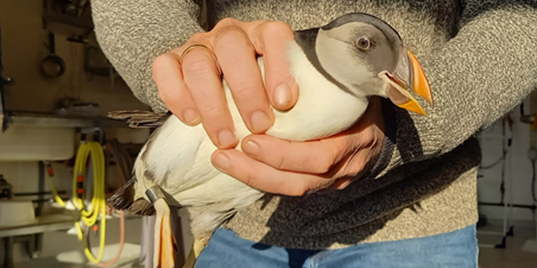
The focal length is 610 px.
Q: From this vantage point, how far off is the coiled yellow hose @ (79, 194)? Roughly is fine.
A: 99 inches, roughly.
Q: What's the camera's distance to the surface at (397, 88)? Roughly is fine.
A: Roughly 24 inches.
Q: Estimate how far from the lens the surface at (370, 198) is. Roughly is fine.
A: 34 inches from the camera.
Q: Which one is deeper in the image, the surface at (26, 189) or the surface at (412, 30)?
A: The surface at (26, 189).
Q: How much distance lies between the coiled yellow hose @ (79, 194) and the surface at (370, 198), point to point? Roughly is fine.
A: My estimate is 75 inches.
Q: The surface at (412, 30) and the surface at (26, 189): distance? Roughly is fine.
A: Straight line: 83 inches.
